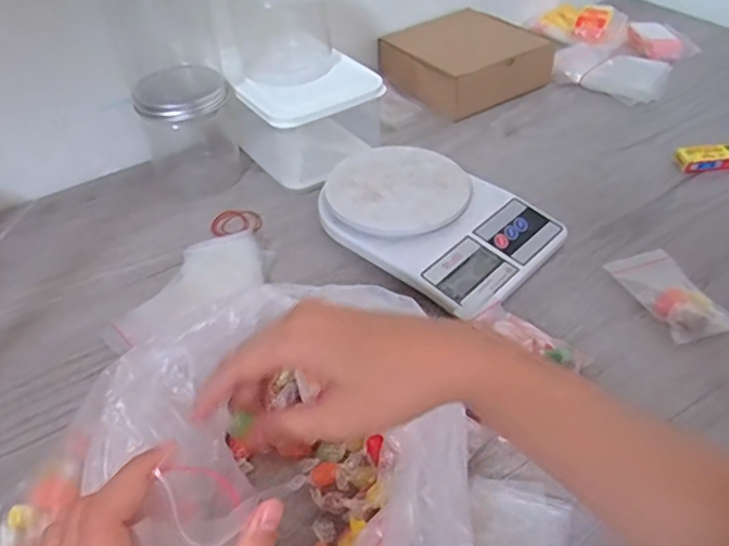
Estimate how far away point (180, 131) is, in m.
0.57
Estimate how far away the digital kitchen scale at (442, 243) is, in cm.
55.0
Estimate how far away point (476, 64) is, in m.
0.73
